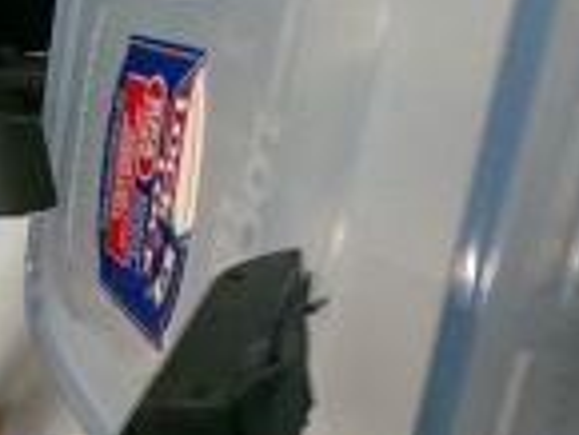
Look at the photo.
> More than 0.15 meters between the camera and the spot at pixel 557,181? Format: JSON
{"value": false}
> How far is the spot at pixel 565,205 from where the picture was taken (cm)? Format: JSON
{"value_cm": 7.5}
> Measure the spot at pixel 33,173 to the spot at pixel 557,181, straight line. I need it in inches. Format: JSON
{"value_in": 7.0}
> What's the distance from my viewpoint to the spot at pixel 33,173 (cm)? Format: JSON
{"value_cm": 22.9}
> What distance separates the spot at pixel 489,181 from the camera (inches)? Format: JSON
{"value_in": 3.0}
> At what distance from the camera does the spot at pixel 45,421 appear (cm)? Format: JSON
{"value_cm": 38.0}
